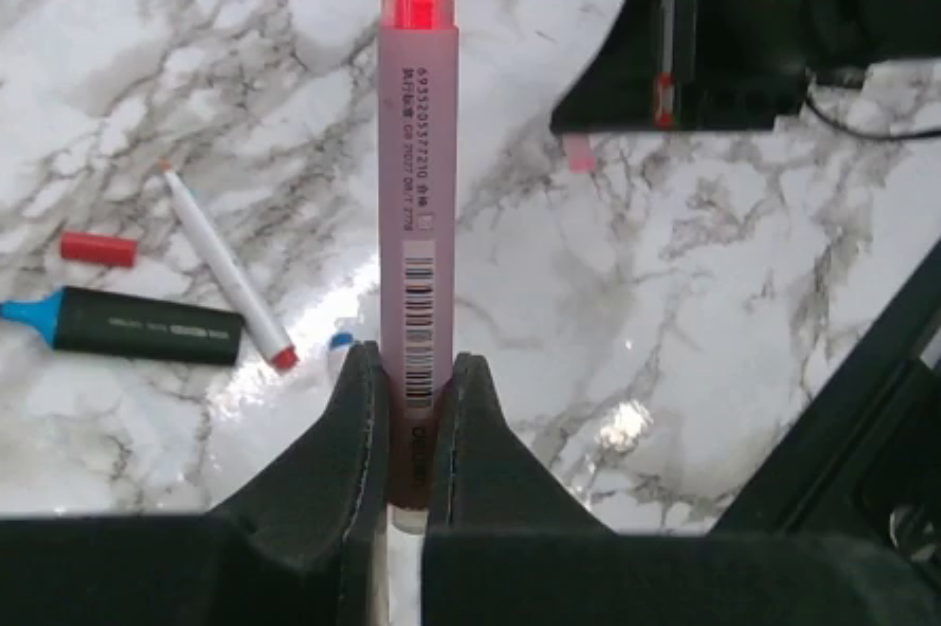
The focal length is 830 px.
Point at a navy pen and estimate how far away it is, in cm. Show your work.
Location: (75, 320)
Endpoints: (111, 353), (117, 294)
Size in the image = sqrt((117 - 111)^2 + (353 - 294)^2) = 59 px
Physical size: about 2.4 cm
Distance from the camera = focal length * physical size / size in the image = 830 * 2.4 / 59 = 33.8 cm
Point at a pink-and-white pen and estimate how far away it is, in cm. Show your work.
Location: (419, 37)
Endpoints: (379, 159), (455, 159)
Size in the image = 455 - 379 = 76 px
Physical size: about 1.0 cm
Distance from the camera = focal length * physical size / size in the image = 830 * 1.0 / 76 = 10.9 cm
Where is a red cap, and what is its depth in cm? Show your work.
Location: (94, 248)
Endpoints: (59, 244), (137, 255)
Size in the image = sqrt((137 - 59)^2 + (255 - 244)^2) = 79 px
Physical size: about 3.1 cm
Distance from the camera = focal length * physical size / size in the image = 830 * 3.1 / 79 = 32.6 cm
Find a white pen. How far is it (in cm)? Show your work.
Location: (269, 333)
Endpoints: (161, 168), (289, 367)
Size in the image = sqrt((289 - 161)^2 + (367 - 168)^2) = 237 px
Physical size: about 11.1 cm
Distance from the camera = focal length * physical size / size in the image = 830 * 11.1 / 237 = 38.9 cm
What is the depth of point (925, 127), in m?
0.574
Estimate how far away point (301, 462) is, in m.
0.094
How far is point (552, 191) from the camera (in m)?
0.451
